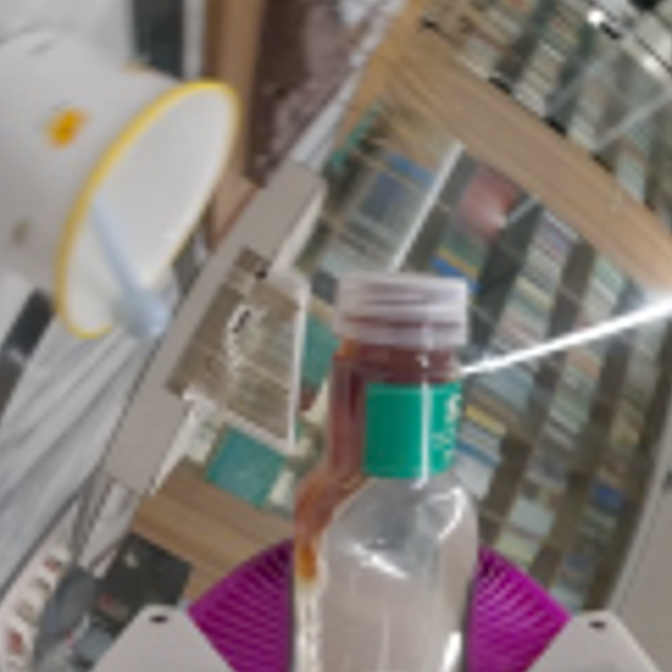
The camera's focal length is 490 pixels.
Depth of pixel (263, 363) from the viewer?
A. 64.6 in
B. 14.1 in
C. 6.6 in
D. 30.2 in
D. 30.2 in
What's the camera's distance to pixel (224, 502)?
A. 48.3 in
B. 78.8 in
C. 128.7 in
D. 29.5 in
B. 78.8 in
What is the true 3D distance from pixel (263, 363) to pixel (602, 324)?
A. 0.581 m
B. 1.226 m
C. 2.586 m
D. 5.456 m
C. 2.586 m
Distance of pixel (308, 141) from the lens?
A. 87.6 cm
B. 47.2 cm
A. 87.6 cm
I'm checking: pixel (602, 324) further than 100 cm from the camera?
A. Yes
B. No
A. Yes
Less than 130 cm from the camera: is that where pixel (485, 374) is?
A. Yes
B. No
B. No
